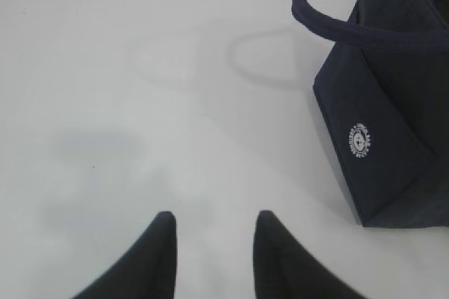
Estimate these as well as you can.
Depth reading at the bag at [381, 85]? -> 25.0 cm
Is the target, the small round white logo, left or right of where the fingers are? -> right
Tell me how to nudge the arm so it's aiming right at the bag at [381, 85]. -> right by 11.3 cm, up by 1.7 cm
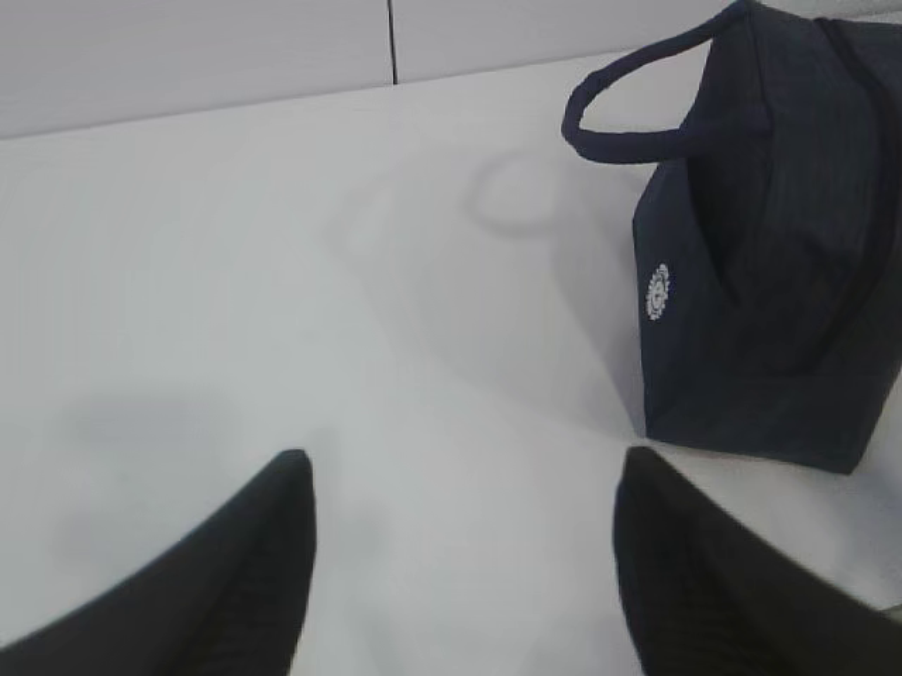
Depth reading at the zipper slit? -> 24.3 cm
Is the target, the bag at [768, 259], left or right of where the fingers are? -> right
Tell me how to nudge the arm so it's aiming right at the zipper slit. -> right by 14.6 cm, up by 1.4 cm
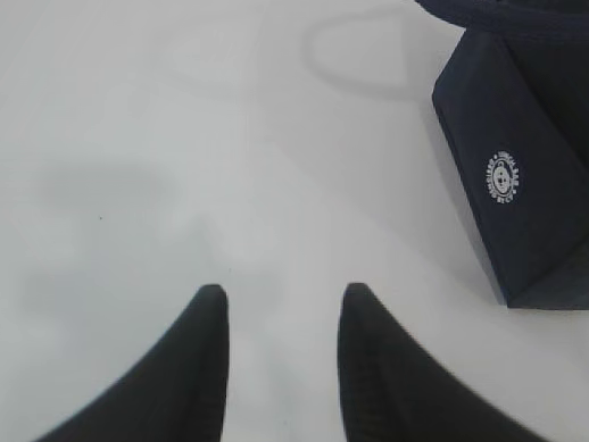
Depth reading at the bag at [534, 98]? -> 25.0 cm
Is the target, the small round white logo, left or right of where the fingers are? -> right
Tell me how to nudge the arm so it's aiming right at the strap handle. -> right by 7.5 cm, up by 5.4 cm
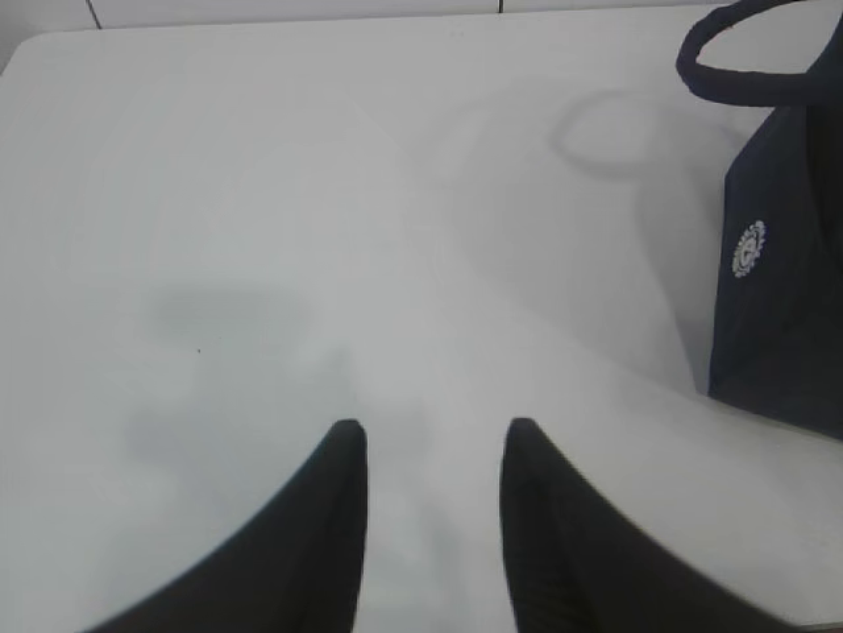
Depth reading at the bag at [777, 355]? -> 29.4 cm
Is the target, the bag at [777, 355], left or right of where the fingers are? -> right
